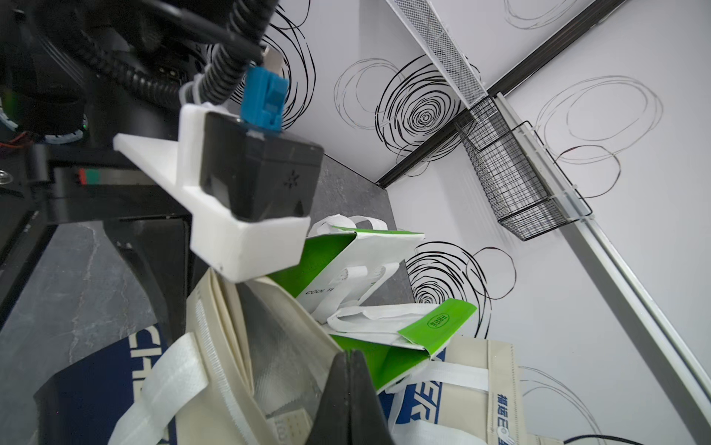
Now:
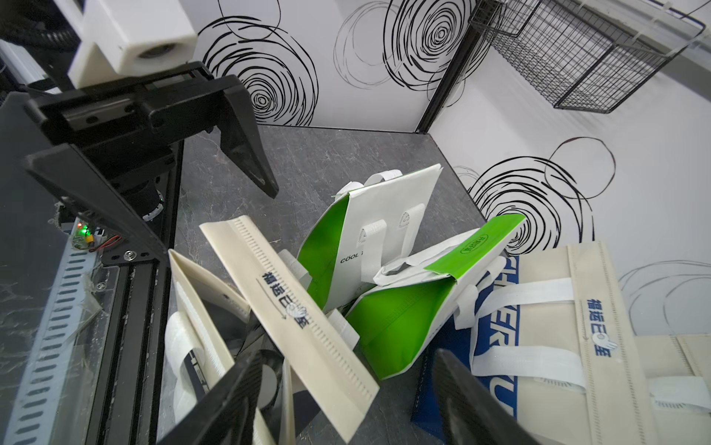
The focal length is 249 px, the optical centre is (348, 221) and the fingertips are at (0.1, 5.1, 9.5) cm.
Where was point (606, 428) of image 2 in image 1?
out of view
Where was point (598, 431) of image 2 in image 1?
out of view
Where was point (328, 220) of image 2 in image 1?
[314, 247]
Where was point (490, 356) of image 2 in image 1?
[414, 429]
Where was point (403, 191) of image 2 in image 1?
[392, 248]
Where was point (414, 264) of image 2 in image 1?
[372, 318]
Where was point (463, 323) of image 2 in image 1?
[395, 388]
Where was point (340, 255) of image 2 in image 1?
[310, 287]
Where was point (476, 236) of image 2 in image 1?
[438, 312]
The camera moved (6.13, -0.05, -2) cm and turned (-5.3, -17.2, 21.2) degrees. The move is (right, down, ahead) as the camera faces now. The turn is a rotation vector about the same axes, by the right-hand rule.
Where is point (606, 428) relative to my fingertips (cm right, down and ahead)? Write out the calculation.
Same point in image 1: out of view, so can't triangulate
Depth by eye ≈ 18.6 cm
Right of the camera ≈ 19.3 cm
Down from the camera ≈ 14.4 cm
Offset = (right, down, depth) - fingertips = (19.3, 14.4, 18.6) - (0.1, 5.1, 9.5) = (19.2, 9.3, 9.1) cm
Between the fingers? no
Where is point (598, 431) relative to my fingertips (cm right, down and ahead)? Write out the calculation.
Same point in image 1: out of view, so can't triangulate
Depth by eye ≈ 18.7 cm
Right of the camera ≈ 18.8 cm
Down from the camera ≈ 14.7 cm
Offset = (right, down, depth) - fingertips = (18.8, 14.7, 18.7) - (0.1, 5.1, 9.5) = (18.7, 9.6, 9.2) cm
Between the fingers? no
